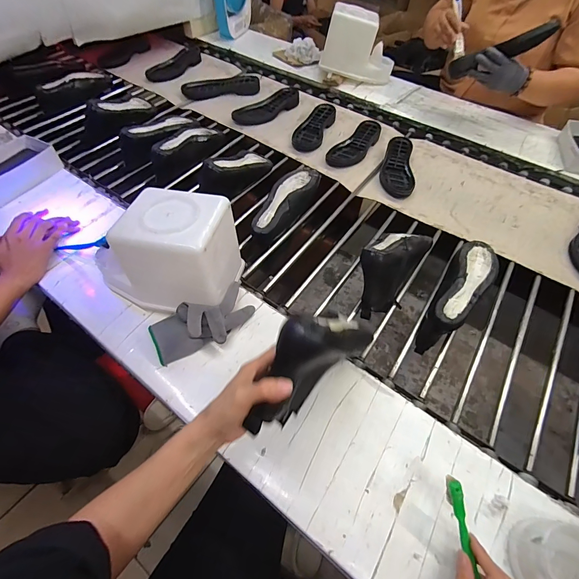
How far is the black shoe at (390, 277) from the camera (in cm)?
66.3
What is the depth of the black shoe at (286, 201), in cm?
76.7
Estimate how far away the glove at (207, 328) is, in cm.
54.5
